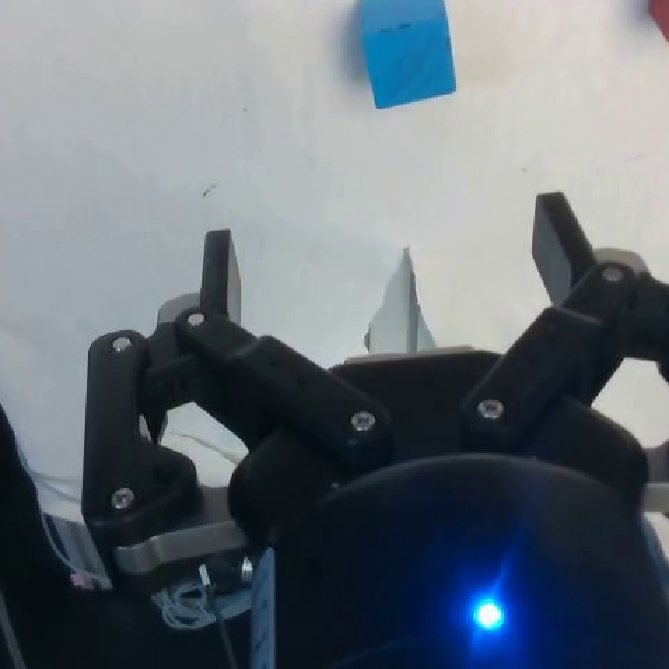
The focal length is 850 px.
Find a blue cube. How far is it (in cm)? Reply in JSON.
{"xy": [406, 38], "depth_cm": 48.5}
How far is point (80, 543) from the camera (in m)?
0.971
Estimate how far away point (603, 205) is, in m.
0.613
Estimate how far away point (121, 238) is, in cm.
66.0
